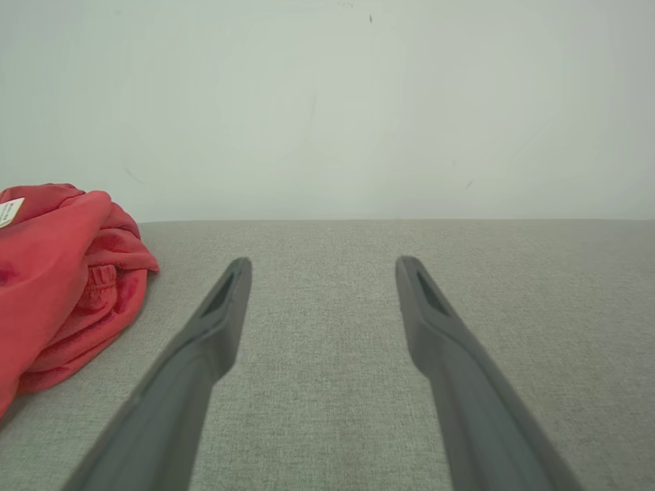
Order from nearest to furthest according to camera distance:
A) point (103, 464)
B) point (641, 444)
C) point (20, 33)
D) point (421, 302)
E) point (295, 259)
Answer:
point (103, 464), point (421, 302), point (641, 444), point (295, 259), point (20, 33)

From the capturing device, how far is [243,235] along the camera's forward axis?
0.431 m

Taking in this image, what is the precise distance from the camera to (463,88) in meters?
0.569

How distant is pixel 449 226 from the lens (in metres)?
0.450

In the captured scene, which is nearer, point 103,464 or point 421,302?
point 103,464

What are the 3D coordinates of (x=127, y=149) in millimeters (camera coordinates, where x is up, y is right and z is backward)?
(166, -347, -608)

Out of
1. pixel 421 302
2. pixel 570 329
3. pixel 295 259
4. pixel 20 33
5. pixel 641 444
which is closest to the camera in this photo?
pixel 421 302

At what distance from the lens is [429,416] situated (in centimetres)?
21.4

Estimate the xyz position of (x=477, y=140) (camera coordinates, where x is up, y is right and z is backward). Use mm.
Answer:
(176, 251, -605)

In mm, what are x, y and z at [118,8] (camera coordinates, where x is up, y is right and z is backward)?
(354, -310, -518)

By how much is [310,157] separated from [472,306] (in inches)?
16.00

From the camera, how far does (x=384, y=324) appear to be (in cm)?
28.2

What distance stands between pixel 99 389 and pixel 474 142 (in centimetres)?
61.3

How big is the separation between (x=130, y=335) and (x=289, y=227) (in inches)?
8.95

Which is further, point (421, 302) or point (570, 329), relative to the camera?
point (570, 329)

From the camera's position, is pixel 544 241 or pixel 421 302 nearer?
pixel 421 302

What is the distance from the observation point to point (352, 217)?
0.664 meters

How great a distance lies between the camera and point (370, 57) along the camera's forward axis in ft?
1.803

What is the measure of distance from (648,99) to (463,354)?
0.754 meters

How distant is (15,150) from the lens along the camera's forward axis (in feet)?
1.980

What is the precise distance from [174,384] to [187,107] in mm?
607

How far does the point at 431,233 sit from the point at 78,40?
1.979 feet

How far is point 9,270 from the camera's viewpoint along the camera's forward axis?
23.2 centimetres
